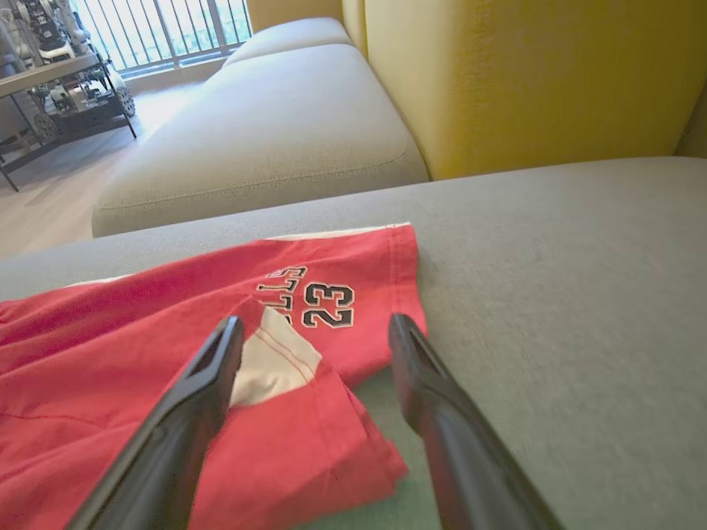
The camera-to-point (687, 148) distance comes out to 520 mm.
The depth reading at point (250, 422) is 157 mm.
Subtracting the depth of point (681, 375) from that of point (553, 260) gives 75 mm.
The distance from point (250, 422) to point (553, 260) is 222 mm.
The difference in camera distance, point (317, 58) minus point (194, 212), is 614 mm.
